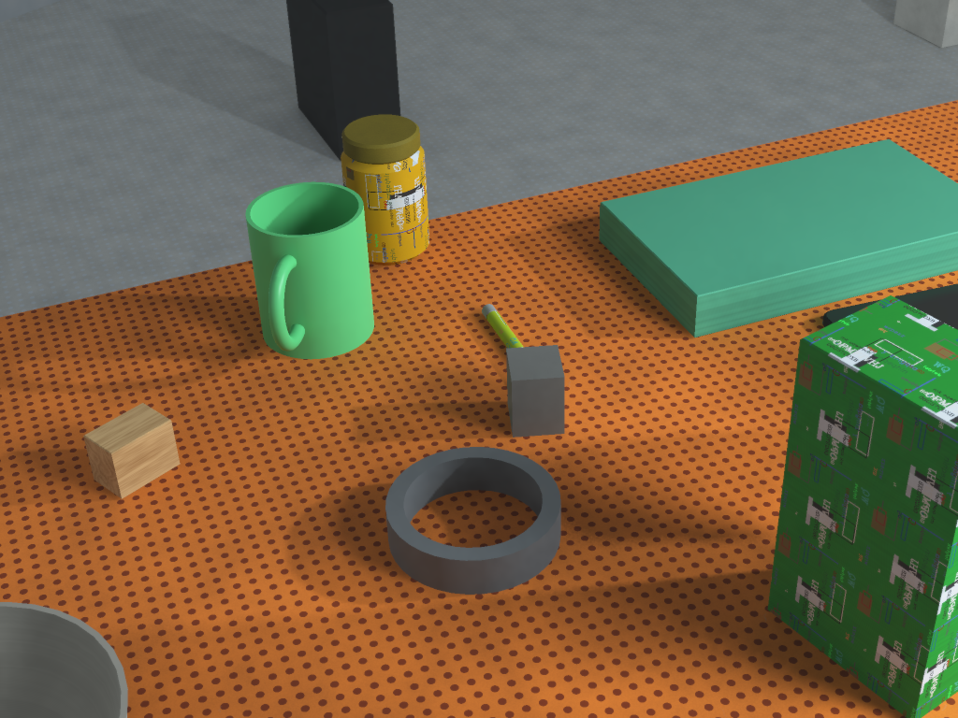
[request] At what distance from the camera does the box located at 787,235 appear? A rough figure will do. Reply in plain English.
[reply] The box located at 787,235 sits about 38 in away.
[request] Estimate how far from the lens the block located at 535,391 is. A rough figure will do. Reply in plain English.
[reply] The camera is 32 in from the block located at 535,391.
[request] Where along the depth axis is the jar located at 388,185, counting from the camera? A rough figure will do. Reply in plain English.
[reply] Depth: 38 in.
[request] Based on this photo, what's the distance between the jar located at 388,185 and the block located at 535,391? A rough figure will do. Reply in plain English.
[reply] Roughly 9 in.
